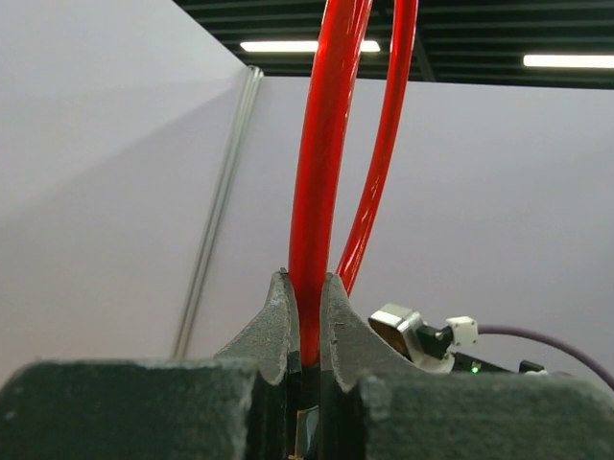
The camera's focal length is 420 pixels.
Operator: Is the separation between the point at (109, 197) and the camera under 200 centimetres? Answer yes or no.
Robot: Yes
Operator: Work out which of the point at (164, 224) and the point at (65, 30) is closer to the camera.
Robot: The point at (65, 30)
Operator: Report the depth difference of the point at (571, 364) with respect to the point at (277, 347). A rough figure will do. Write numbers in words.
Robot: Sixty-three centimetres
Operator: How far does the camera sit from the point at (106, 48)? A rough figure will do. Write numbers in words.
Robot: Seventy-six centimetres
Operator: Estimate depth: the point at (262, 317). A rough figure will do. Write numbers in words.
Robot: Ten centimetres
